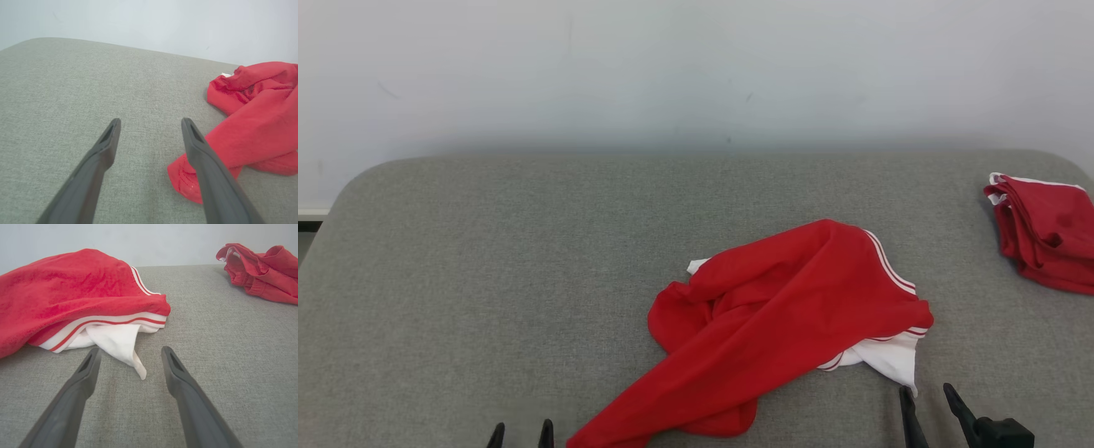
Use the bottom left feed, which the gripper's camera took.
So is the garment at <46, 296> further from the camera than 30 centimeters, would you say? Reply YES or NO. NO
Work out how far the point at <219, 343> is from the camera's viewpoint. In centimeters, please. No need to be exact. Somewhere near 18 centimeters.
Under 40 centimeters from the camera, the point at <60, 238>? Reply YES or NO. NO
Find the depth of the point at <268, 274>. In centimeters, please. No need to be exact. I'd say 22 centimeters.
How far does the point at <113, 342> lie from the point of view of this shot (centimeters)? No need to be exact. It's 15 centimeters away.
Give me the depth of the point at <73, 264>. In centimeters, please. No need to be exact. Roughly 19 centimeters.
